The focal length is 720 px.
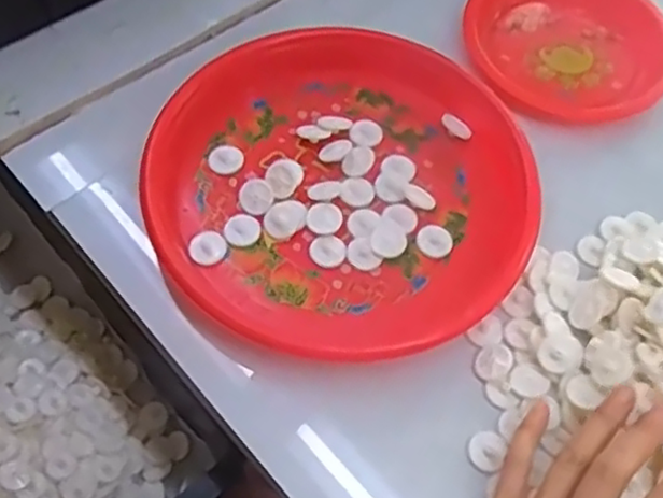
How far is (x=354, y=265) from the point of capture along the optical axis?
438 mm

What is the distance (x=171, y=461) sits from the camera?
22.22 inches

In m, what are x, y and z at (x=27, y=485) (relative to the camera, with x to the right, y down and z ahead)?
(-0.218, 0.170, 0.517)

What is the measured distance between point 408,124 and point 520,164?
0.272 feet

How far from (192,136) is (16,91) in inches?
4.82

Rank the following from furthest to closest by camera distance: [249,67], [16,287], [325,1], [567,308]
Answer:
[16,287], [325,1], [249,67], [567,308]

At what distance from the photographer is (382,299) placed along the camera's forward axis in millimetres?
429

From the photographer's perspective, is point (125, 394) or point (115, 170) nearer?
point (115, 170)

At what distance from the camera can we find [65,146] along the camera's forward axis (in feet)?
1.483

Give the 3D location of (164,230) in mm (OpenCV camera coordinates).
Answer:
(-98, -11, 423)

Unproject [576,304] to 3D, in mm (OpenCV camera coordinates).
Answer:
(145, 33, 425)

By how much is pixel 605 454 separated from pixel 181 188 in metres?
0.285

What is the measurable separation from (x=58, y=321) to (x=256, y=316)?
0.271 meters

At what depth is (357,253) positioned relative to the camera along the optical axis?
0.441 m

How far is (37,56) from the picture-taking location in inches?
19.76

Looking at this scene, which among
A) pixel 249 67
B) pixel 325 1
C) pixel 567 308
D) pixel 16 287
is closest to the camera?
pixel 567 308

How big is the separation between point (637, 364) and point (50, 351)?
17.21 inches

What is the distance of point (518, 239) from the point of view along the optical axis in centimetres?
42.6

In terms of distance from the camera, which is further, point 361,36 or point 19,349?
point 19,349

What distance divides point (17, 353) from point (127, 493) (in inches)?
5.64

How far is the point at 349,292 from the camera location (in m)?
0.430

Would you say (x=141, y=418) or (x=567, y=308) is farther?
(x=141, y=418)

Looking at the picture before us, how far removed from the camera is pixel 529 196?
1.442 ft
